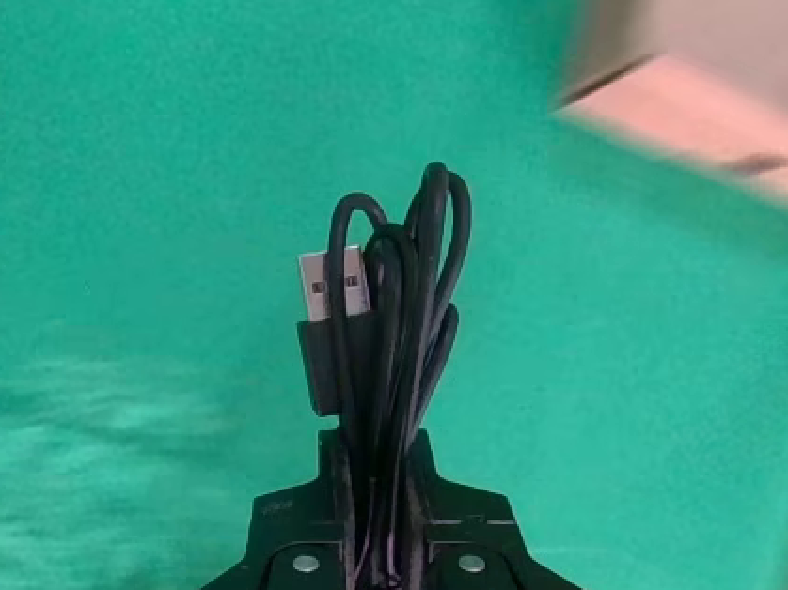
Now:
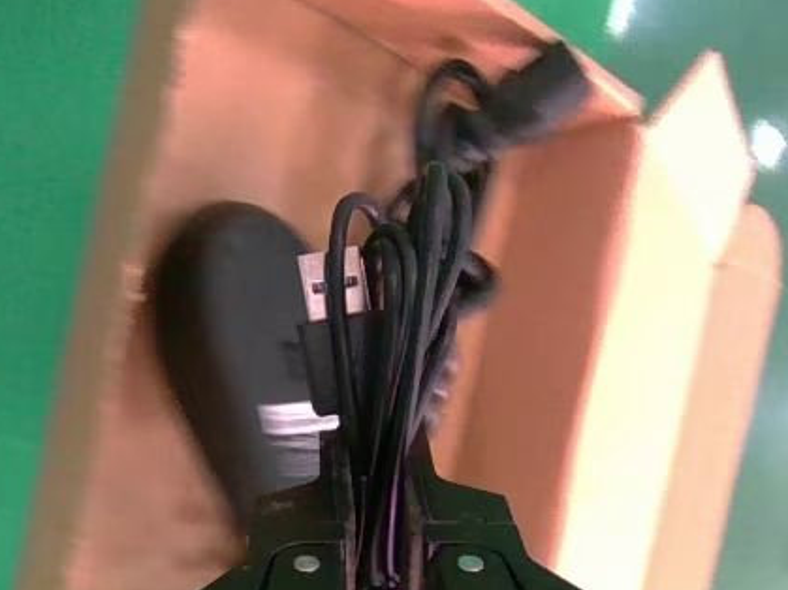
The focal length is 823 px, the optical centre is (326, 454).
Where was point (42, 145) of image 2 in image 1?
out of view
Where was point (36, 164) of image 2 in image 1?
out of view
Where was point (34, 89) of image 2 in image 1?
out of view
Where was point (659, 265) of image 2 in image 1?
out of view
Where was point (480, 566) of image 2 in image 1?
on the gripper
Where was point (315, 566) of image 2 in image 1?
on the gripper
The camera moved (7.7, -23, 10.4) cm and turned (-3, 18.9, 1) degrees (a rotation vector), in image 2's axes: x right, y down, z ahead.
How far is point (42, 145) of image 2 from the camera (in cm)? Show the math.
Same point in image 1: out of view, so can't triangulate
Depth by eye ≈ 22.3 cm
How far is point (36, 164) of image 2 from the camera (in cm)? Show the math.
Same point in image 1: out of view, so can't triangulate
Depth by eye ≈ 22.3 cm
